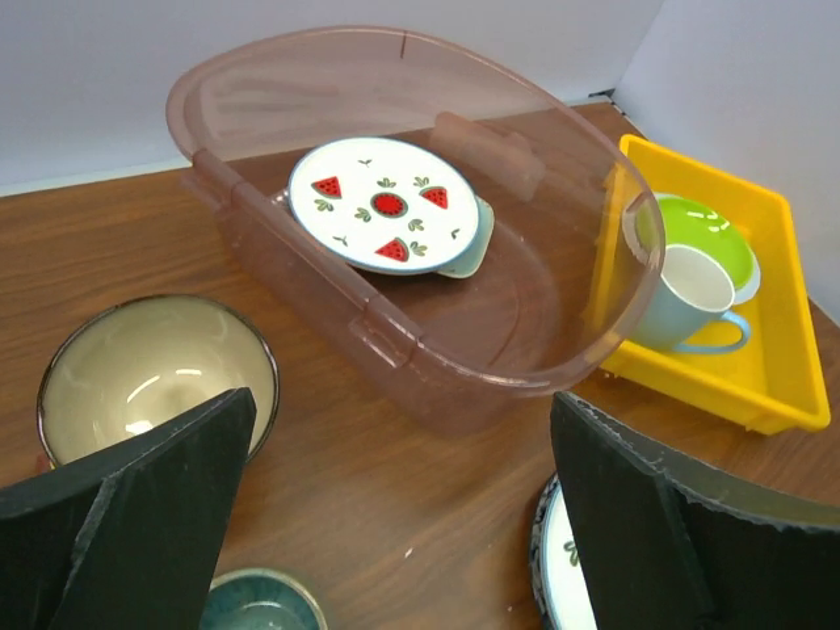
side shift to align with the tan bowl @ column 155, row 355 (millimeters; positive means left) ... 170
distance from camera to the teal mug (millimeters) ... 499
the plastic bin @ column 496, row 320 left-right relation to gripper ... right
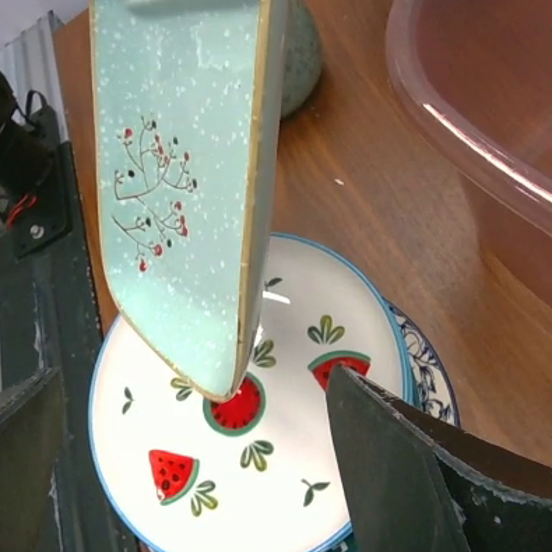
side shift to align with the plate @ column 229, row 487 (millimeters; use signs: + is left) ... -20
distance from camera to the plate @ column 229, row 487 (millimeters) ... 321
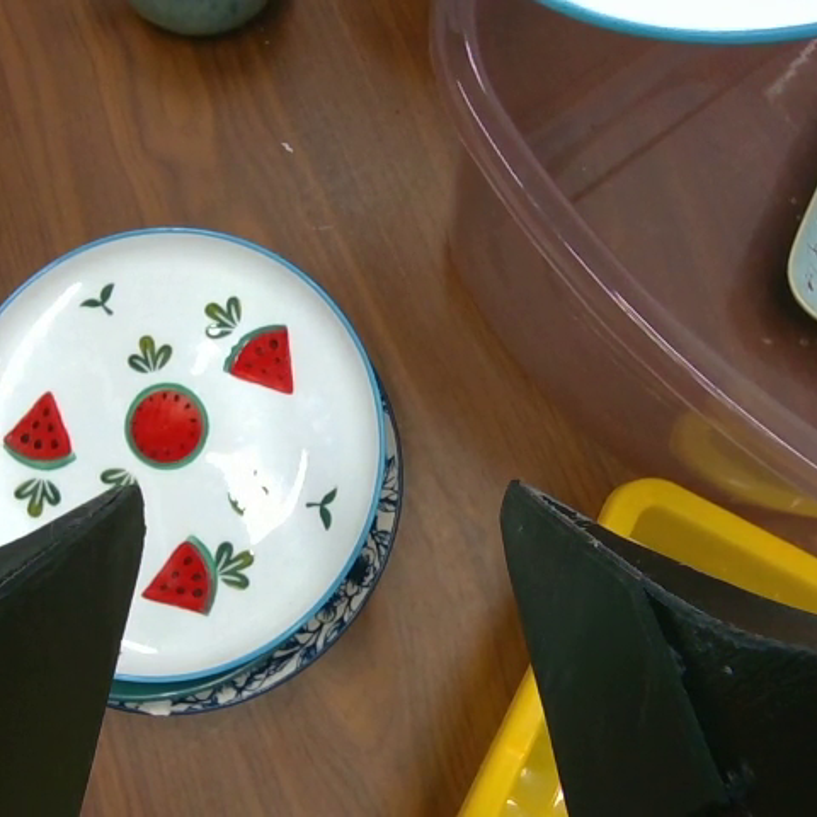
side shift to align with the plate @ column 174, row 361 (millimeters; count left as positive) ... 71
distance from camera to the plate @ column 174, row 361 (millimeters) ... 319
